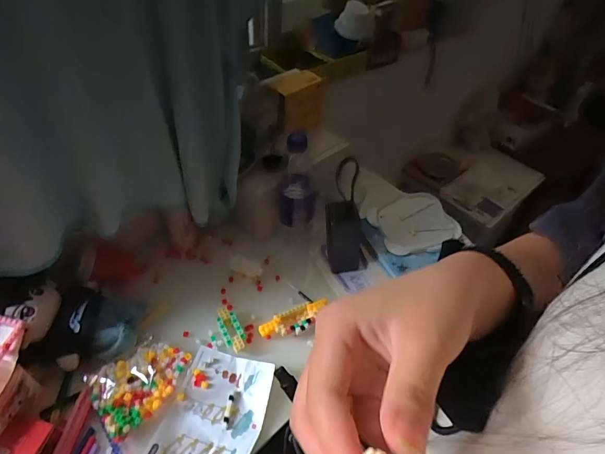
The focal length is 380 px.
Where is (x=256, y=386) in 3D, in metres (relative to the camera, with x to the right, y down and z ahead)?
(-0.062, 0.217, 0.521)

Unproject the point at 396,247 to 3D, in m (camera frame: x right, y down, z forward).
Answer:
(0.166, 0.036, 0.675)

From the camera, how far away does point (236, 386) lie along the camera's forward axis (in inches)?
20.87

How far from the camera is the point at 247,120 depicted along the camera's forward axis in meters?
0.634

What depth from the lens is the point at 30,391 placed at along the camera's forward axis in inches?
18.23

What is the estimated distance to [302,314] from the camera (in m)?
0.602

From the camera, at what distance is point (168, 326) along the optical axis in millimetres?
586

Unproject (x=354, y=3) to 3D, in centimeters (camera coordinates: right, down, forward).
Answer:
(10.2, -43.3, 74.0)

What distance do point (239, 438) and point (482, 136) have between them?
60.00 inches

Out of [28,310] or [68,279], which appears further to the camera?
[68,279]

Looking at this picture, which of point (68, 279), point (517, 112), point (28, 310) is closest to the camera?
point (28, 310)

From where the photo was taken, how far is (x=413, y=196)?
0.763 metres

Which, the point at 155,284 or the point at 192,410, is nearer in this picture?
the point at 192,410

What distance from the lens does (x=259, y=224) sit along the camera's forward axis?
2.308ft

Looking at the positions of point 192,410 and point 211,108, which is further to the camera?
point 211,108

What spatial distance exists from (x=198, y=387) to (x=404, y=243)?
40.9cm

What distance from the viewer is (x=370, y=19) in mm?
810

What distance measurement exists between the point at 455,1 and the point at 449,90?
0.315 m

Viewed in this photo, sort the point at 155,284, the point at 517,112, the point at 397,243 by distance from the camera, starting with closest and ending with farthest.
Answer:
the point at 155,284 < the point at 397,243 < the point at 517,112

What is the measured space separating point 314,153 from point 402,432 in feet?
2.027

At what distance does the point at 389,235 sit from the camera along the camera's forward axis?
0.691 m

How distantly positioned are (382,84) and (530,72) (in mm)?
960

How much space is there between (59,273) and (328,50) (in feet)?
2.293
